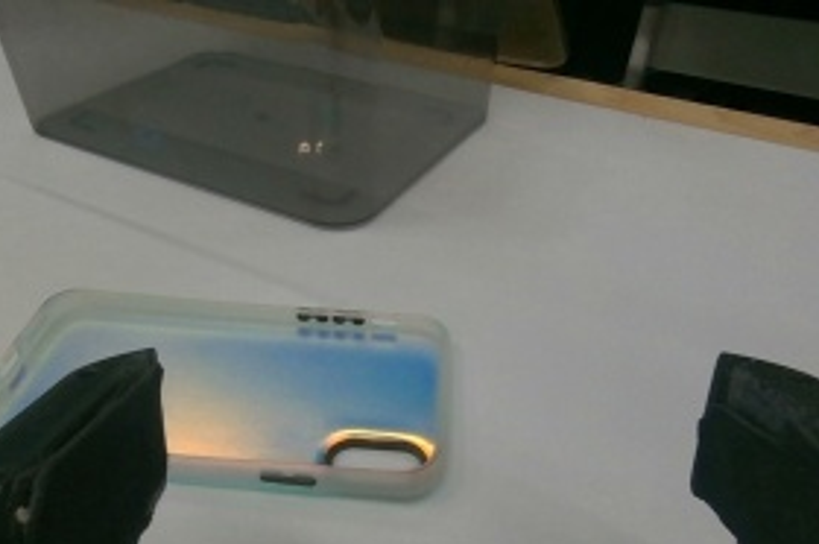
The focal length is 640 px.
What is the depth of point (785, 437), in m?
0.07
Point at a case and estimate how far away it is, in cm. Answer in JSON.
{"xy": [302, 387], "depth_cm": 21.2}
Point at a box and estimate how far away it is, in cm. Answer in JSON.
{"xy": [291, 103], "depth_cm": 25.3}
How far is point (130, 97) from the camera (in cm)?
29.8
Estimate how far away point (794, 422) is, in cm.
7.3
